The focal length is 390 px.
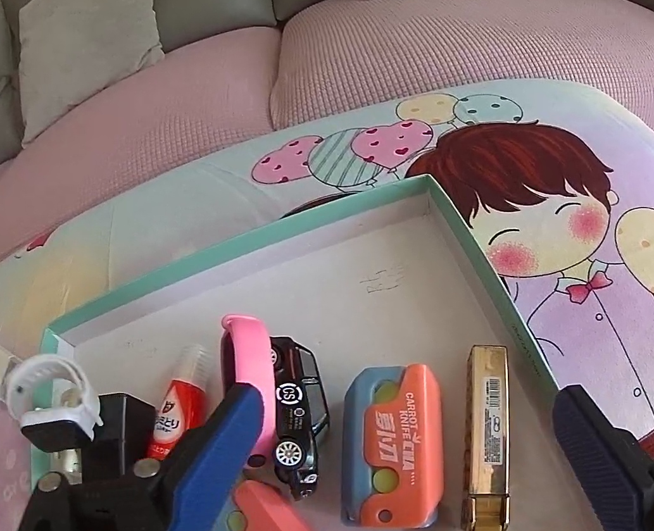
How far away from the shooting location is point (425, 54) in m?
0.395

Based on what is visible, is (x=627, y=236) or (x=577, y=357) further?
(x=627, y=236)

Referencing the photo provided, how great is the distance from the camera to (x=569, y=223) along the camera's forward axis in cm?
19.6

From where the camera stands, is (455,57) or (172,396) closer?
(172,396)

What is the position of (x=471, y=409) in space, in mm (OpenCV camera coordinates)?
(56, 58, 141)

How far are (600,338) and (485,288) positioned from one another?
6.5cm

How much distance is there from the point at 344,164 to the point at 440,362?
0.168 meters

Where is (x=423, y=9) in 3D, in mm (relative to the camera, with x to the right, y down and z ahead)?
(127, -397, 493)

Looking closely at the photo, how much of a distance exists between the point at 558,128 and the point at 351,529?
0.301m

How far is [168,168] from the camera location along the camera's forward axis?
41.3cm

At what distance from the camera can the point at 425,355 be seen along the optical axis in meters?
0.181

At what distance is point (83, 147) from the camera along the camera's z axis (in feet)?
1.666

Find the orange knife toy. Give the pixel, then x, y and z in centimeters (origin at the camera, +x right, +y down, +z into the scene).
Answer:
(394, 441), at (2.4, 6.9, 14.1)

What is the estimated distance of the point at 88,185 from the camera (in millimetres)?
434

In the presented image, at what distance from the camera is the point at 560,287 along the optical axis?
0.176 m

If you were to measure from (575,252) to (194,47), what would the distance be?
2.598 feet

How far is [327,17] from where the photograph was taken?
586 mm

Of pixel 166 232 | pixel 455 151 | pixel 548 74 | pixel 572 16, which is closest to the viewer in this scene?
pixel 455 151
